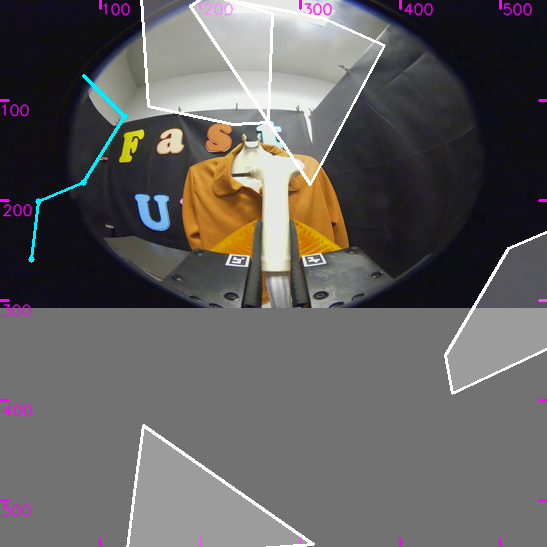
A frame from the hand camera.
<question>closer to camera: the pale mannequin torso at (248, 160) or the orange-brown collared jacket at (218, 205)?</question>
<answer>the orange-brown collared jacket</answer>
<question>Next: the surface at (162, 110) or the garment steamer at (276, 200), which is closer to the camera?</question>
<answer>the garment steamer at (276, 200)</answer>
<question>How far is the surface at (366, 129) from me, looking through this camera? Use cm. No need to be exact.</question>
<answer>63 centimetres</answer>
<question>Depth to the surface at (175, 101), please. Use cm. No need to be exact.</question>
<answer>102 centimetres</answer>
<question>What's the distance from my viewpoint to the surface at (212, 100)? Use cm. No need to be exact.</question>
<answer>114 centimetres</answer>
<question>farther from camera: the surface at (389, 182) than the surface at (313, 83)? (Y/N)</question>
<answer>N</answer>
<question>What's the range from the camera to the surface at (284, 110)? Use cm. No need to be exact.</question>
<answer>130 centimetres</answer>
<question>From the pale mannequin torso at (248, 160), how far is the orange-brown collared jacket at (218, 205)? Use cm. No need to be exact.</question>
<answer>17 centimetres</answer>
